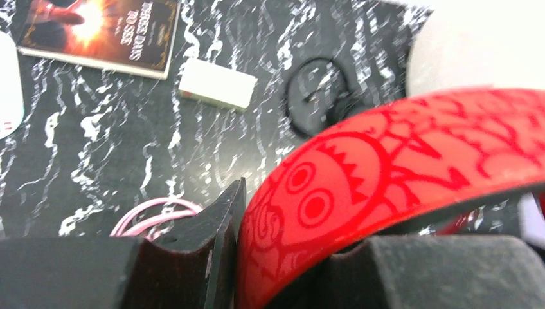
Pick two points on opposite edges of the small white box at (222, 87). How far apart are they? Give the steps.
Actual size ≈ 11.5 cm
Edge pixels: (181, 75), (251, 96)
Size in the image = √((251 - 181)² + (96 - 75)²) = 73 px
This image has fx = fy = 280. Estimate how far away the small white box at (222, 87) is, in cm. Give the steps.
Distance = focal length · actual size / size in the image = 280 · 11.5 / 73 = 44.1 cm
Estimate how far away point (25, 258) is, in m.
0.033
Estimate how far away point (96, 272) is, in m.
0.037
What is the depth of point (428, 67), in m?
0.506
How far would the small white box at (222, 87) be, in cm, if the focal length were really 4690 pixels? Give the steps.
Distance = focal length · actual size / size in the image = 4690 · 11.5 / 73 = 738.8 cm
